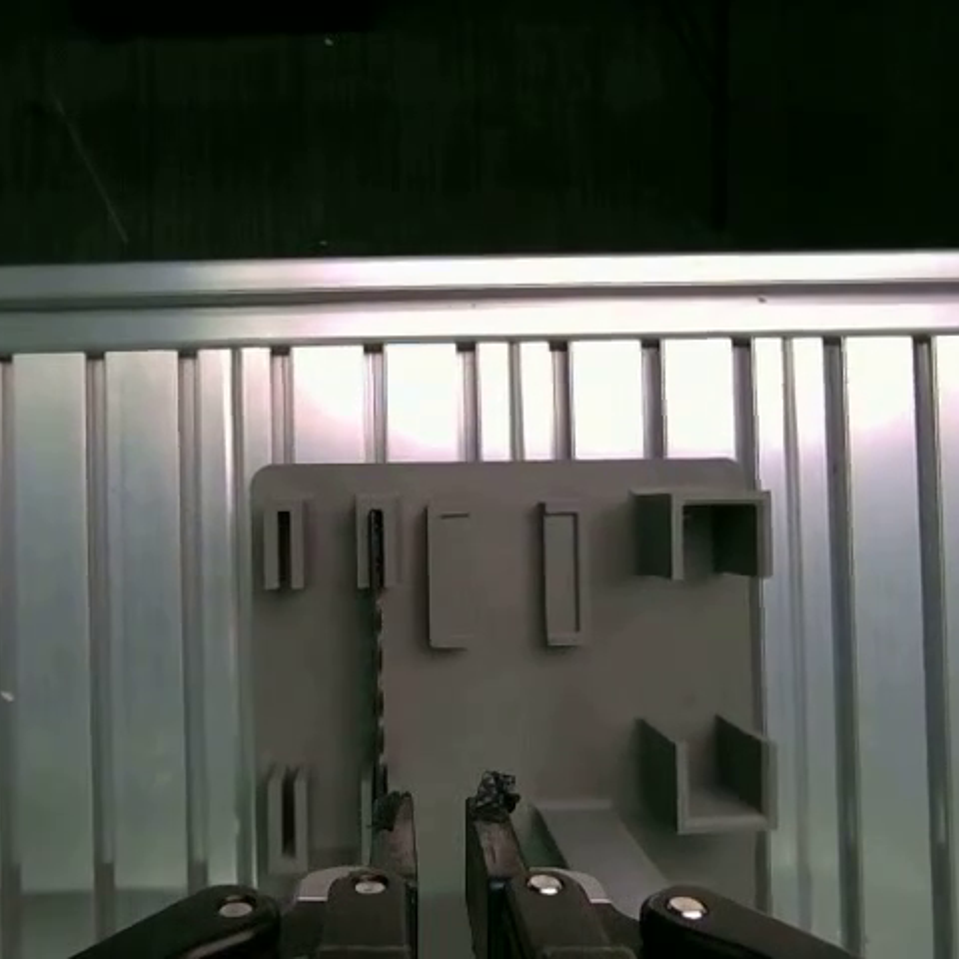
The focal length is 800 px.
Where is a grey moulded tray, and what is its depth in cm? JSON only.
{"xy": [568, 644], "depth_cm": 31.8}
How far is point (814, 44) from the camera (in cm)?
118.4
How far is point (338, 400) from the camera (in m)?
0.34
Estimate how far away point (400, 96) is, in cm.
116.6
